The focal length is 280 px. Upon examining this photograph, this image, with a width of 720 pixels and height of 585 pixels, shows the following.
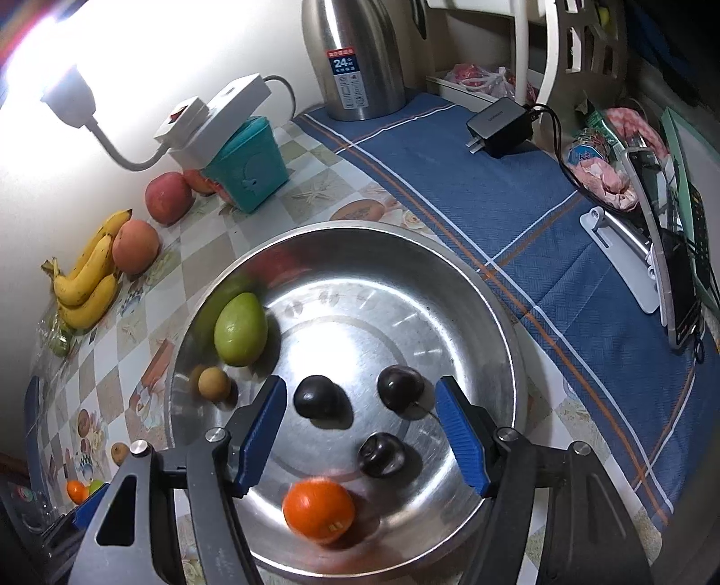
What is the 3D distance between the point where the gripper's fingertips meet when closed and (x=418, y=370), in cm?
5.1

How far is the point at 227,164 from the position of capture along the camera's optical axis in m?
0.211

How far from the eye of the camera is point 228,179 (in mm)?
226

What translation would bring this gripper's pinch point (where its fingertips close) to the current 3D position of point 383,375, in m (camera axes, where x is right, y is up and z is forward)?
(0.013, -0.001, 0.023)

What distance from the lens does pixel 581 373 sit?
13.6cm

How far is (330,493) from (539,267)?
206 mm

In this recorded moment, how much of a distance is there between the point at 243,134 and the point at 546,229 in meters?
0.285

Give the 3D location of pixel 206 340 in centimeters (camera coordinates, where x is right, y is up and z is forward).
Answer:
(-11.6, -2.4, 18.8)

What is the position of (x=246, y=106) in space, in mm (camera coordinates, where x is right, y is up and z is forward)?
(-106, 191, 193)

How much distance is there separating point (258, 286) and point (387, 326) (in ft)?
0.335

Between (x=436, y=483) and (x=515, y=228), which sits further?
(x=515, y=228)

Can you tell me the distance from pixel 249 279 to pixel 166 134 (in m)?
0.147

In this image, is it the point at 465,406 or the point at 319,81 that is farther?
the point at 319,81

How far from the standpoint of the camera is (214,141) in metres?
0.185

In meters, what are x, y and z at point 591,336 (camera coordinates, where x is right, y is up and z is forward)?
(0.166, -0.019, 0.144)

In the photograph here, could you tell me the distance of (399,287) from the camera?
18.7 centimetres

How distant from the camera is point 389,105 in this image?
1.017 feet

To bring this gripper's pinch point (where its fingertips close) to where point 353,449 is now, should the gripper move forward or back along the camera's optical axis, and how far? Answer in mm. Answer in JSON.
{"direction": "forward", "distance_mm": 24}

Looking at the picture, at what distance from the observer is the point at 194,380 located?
0.580 feet

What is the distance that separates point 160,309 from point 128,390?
9.8 cm

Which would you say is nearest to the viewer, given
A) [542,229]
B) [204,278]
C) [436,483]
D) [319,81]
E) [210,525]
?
[210,525]

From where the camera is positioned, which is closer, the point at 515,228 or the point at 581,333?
the point at 581,333

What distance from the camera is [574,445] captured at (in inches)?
2.40

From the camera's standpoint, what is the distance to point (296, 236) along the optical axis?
0.192 meters

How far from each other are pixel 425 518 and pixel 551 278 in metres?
0.184

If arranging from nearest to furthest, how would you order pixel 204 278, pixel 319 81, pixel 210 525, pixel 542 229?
pixel 210 525 < pixel 542 229 < pixel 204 278 < pixel 319 81

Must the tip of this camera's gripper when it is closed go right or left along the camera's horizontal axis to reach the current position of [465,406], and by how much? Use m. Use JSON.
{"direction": "right", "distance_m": 0.037}
